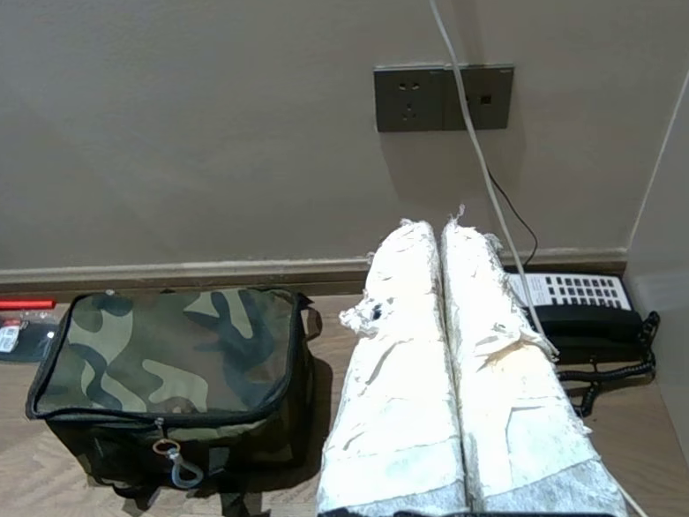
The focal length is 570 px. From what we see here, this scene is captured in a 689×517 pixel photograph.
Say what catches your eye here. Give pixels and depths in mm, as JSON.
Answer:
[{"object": "camouflage bag", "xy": [168, 357], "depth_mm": 729}]

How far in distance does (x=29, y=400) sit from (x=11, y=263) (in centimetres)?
39.2

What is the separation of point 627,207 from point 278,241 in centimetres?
55.7

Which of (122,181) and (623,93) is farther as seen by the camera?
(122,181)

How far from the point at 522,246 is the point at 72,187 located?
0.703 meters

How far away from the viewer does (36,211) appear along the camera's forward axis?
923 mm

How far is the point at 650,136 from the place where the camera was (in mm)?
769

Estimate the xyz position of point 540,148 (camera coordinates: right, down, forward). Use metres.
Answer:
(0.277, -0.155, 0.792)

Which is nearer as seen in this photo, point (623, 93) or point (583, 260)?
point (623, 93)

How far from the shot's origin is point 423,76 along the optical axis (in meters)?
0.716

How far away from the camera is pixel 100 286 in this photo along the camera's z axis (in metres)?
1.020

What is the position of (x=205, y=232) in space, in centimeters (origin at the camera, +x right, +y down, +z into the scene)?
(-22.0, -4.1, 93.7)

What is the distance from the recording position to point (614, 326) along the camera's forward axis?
822 mm

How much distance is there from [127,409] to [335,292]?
1.350 feet

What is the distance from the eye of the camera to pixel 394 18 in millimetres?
677

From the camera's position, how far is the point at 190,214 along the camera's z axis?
0.913 metres

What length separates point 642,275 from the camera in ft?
2.821

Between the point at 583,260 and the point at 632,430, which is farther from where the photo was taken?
the point at 583,260
